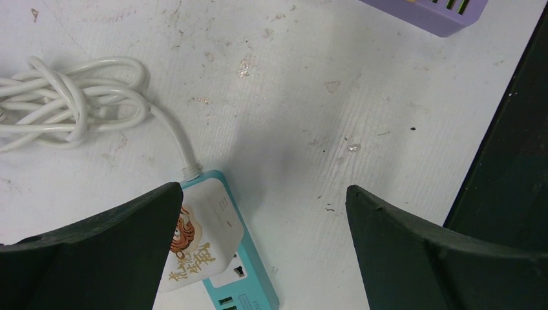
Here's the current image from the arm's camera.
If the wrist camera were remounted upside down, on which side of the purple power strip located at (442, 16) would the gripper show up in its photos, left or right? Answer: Right
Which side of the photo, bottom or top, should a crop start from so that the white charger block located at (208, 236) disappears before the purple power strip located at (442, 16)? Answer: Bottom
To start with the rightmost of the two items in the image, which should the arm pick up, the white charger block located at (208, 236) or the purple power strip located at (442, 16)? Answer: The purple power strip
